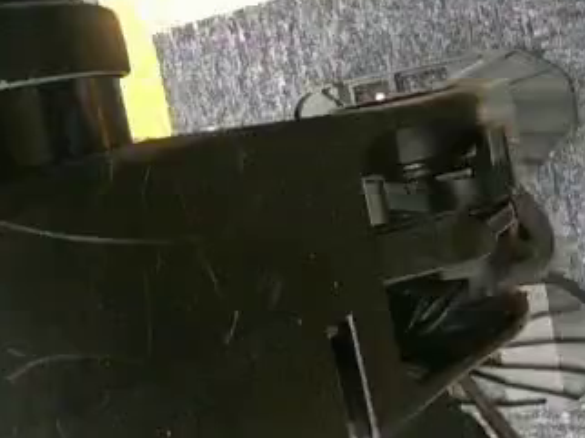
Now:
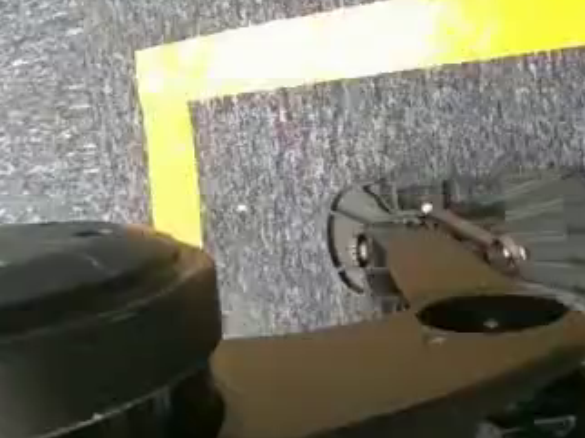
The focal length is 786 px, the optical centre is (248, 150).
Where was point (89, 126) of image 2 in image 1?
hidden
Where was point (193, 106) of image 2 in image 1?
[157, 38]
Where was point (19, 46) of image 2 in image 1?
out of view
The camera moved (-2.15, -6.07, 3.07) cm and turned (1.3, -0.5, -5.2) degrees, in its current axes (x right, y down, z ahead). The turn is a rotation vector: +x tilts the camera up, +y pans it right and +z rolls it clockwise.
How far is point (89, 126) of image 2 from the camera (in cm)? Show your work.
Match in image 1: hidden, so can't triangulate
Depth by eye ≈ 83.8 cm
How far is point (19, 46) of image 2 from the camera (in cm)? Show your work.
Match in image 1: out of view, so can't triangulate
Depth by eye ≈ 88.4 cm
